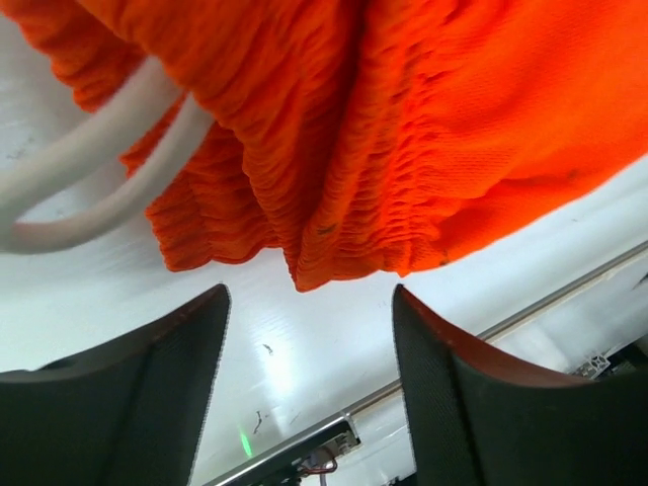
Work out how far the white drawstring seen at (83, 149) is from the point at (352, 412).
Answer: 350 mm.
please estimate depth for the white drawstring seen at (83, 149)
Answer: 68 mm.
What's the range from the camera to the point at (352, 412)?
Answer: 366 mm.
Is the point at (200, 331) out past 90 mm from the camera? Return a boolean.
Answer: True
